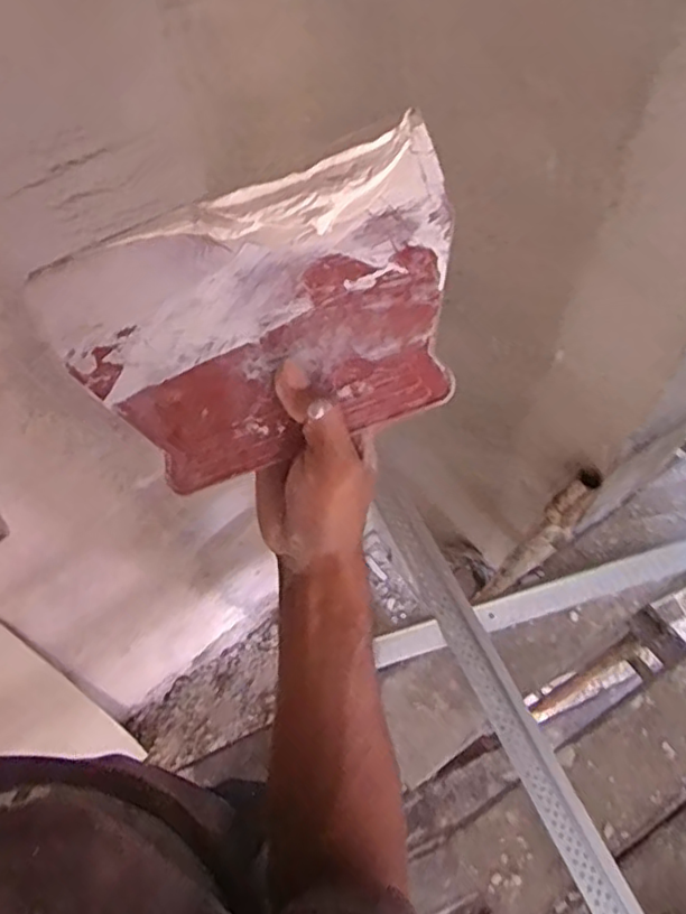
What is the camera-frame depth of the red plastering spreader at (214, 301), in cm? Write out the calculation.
Edges: (43, 339), (442, 174)
Physical span parallel to the image plane ≈ 22.6 cm
Apparent span = √((442 - 43)² + (339 - 174)²) = 432 px
Focal length ≈ 700 px
Depth = focal length × physical span / apparent span = 700 × 22.6 / 432 = 36.6 cm
